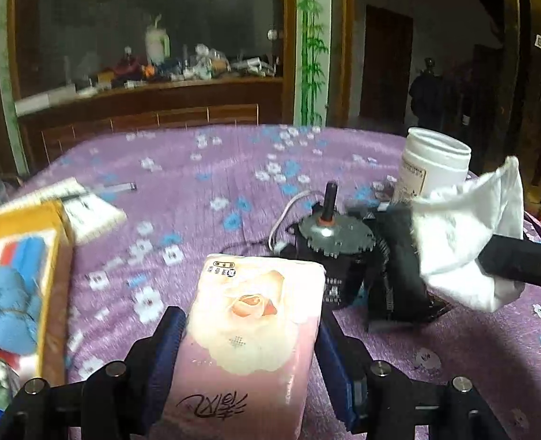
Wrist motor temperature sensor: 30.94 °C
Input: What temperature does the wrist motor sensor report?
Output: 30.94 °C
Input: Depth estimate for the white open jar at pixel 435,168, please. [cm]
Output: 27.5 cm
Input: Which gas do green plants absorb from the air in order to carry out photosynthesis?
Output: Green plants absorb carbon dioxide from the air for photosynthesis.
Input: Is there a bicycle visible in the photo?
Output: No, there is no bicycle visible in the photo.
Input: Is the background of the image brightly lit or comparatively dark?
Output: The background of the image is comparatively dark.
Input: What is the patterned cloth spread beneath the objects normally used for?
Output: Covering and protecting a table
